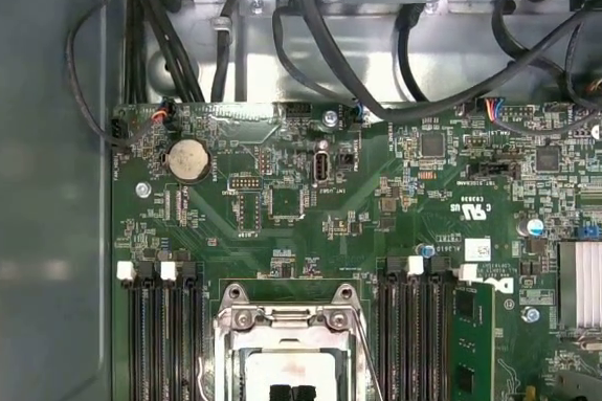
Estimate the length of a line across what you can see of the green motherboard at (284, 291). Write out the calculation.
Actual span ≈ 23.4 cm
Edges: (112, 291), (589, 291)
Apparent span = 589 - 112 = 477 px
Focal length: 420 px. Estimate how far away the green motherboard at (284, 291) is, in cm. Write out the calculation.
Distance from the camera = focal length × actual span / apparent span = 420 × 23.4 / 477 = 20.6 cm
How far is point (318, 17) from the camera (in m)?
0.147
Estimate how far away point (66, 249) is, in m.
0.172
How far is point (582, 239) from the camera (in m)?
0.205
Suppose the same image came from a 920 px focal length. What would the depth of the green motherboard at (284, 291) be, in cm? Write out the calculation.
Distance from the camera = focal length × actual span / apparent span = 920 × 23.4 / 477 = 45.1 cm
